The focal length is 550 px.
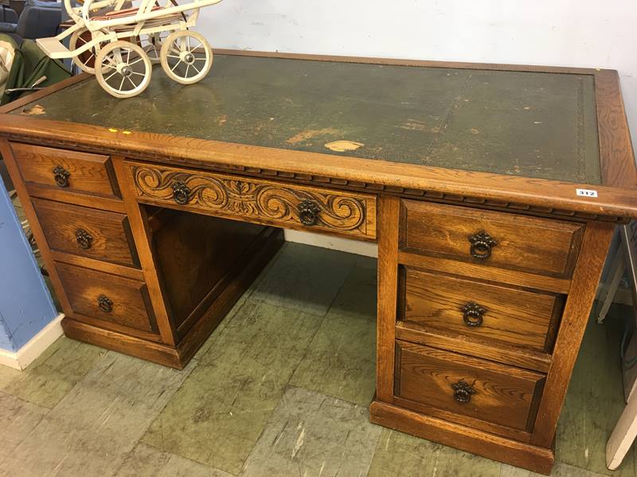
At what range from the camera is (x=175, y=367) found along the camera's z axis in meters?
1.68

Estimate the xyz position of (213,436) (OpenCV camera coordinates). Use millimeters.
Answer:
(-282, 534, 1470)

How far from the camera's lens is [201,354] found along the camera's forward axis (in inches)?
68.2

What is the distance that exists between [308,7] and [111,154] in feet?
2.64

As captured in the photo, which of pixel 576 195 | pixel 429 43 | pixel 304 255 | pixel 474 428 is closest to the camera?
pixel 576 195

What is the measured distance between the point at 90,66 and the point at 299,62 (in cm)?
76

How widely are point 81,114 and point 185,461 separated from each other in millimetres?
923

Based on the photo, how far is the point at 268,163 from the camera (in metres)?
1.11

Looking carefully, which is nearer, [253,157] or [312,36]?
[253,157]

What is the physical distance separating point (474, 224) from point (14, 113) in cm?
117

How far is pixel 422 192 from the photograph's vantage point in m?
1.06

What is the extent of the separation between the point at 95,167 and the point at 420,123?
79 cm

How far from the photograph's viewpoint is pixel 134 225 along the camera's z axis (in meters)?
1.43

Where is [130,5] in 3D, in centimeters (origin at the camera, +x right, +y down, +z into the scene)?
(-64, -79, 185)

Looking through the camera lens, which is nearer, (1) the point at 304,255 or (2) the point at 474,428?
(2) the point at 474,428

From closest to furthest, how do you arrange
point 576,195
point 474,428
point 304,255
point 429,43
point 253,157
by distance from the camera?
point 576,195 < point 253,157 < point 474,428 < point 429,43 < point 304,255

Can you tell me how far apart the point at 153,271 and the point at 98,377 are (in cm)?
43

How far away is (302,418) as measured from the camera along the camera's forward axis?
1510mm

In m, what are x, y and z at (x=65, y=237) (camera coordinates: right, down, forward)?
(-0.72, 0.00, 1.55)

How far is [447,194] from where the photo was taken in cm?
103

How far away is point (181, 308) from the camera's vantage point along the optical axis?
5.48 ft

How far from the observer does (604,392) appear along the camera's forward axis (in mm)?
1534

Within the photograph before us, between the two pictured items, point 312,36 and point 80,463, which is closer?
point 80,463
